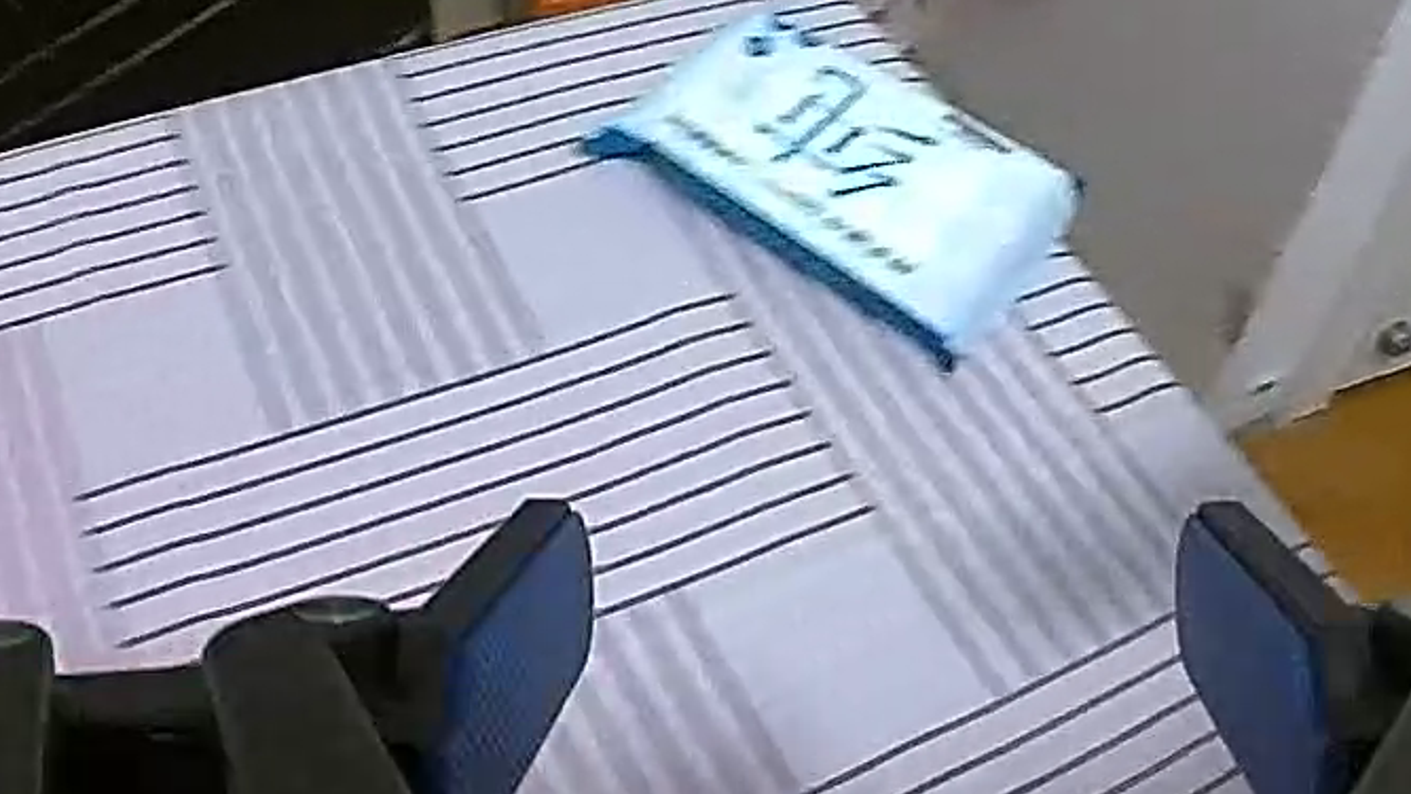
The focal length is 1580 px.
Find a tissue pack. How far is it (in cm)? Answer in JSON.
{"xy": [838, 183], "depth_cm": 42.5}
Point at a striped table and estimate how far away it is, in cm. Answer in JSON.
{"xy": [345, 384], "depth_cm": 37.4}
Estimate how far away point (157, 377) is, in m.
0.363
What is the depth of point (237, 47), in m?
0.950
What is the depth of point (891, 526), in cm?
37.1
